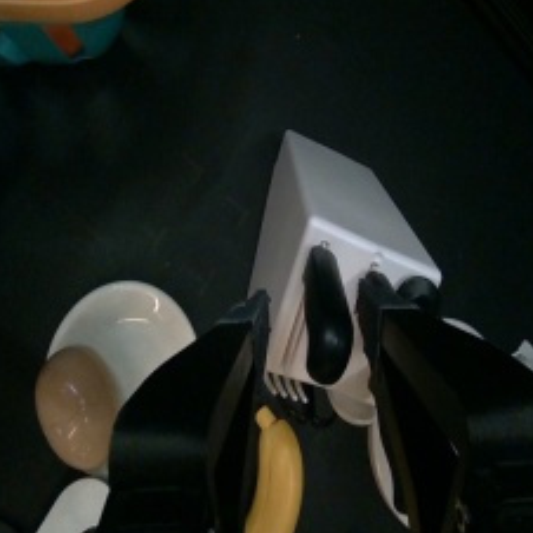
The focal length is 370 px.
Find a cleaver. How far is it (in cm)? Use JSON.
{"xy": [328, 326], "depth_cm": 13.0}
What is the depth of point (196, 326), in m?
0.274
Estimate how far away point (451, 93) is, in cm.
35.2
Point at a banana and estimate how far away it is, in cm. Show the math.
Location: (274, 489)
Opposite edges: (255, 483), (302, 488)
Size in pixels = sqrt((302 - 255)**2 + (488 - 483)**2) = 47 px
Physical size ~ 3.3 cm
Distance = focal length * physical size / size in pixels = 370 * 3.3 / 47 = 26.0 cm
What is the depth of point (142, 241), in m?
0.268
